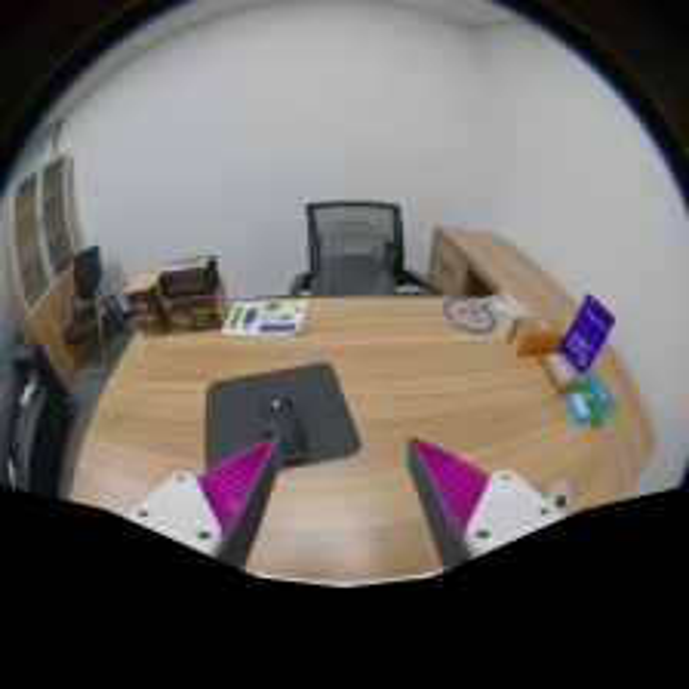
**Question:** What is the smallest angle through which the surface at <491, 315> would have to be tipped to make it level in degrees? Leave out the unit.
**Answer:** 2

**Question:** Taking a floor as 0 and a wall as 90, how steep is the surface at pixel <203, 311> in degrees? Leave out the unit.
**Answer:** 90

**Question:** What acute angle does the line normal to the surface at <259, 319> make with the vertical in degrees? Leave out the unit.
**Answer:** 2

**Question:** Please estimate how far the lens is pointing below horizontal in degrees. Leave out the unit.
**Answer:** 42

